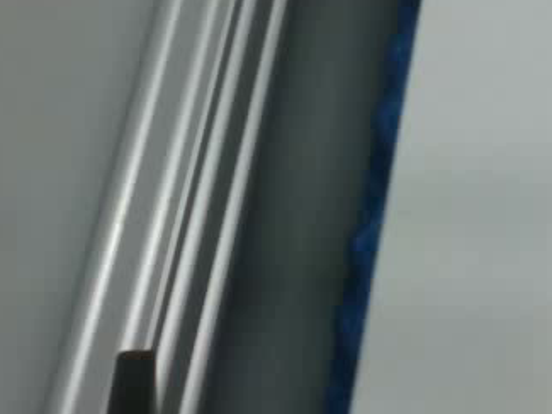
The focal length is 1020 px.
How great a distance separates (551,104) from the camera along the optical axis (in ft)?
1.357

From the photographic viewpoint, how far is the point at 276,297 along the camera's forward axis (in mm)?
448

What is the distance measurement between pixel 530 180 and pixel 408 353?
0.268 feet

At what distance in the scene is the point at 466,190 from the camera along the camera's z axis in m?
0.415

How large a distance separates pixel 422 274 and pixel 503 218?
1.49 inches

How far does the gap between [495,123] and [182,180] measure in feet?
0.436

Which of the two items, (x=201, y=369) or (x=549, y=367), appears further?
(x=201, y=369)

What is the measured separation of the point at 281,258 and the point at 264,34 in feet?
0.356

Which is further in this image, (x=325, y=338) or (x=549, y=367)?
(x=325, y=338)

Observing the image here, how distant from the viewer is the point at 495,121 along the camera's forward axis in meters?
0.422

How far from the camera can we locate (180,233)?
440 mm

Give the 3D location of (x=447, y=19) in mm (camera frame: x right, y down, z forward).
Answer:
(75, -82, 455)

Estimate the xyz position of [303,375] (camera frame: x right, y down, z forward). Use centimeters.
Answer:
(1.1, 7.0, 42.9)

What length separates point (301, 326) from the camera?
439 mm

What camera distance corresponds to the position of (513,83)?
0.425 meters

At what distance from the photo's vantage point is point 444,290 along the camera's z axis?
402 millimetres

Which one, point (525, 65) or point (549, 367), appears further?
point (525, 65)

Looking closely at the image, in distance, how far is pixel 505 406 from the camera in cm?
37.3

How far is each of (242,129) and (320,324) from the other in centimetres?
9.6

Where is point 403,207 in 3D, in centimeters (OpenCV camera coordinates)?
(5.2, 0.0, 42.5)

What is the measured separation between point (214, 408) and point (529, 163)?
0.162m
